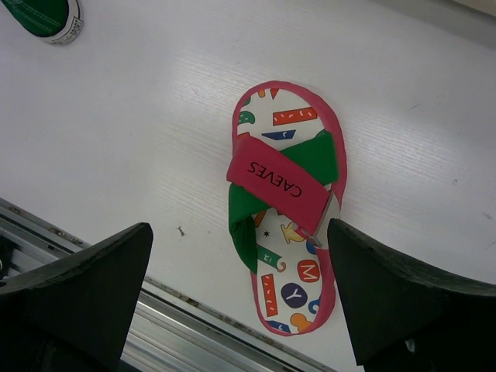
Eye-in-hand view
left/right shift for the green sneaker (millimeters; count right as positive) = -205
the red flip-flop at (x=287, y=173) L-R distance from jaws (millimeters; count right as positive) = 36
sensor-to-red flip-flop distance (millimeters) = 246
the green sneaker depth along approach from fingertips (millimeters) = 271
